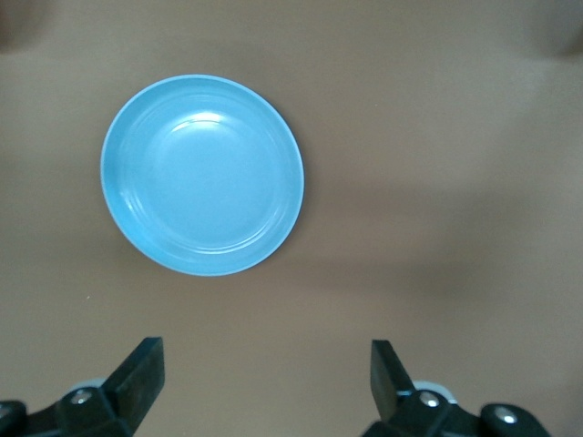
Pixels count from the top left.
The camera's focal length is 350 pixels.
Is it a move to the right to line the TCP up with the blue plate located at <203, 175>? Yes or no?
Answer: No
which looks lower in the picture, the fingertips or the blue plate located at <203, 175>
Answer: The fingertips
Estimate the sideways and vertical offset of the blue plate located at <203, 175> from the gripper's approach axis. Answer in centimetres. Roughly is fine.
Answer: Left 8 cm, then up 8 cm
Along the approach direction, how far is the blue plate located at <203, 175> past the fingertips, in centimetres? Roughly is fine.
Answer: Approx. 21 cm
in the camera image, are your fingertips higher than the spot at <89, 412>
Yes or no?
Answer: Yes
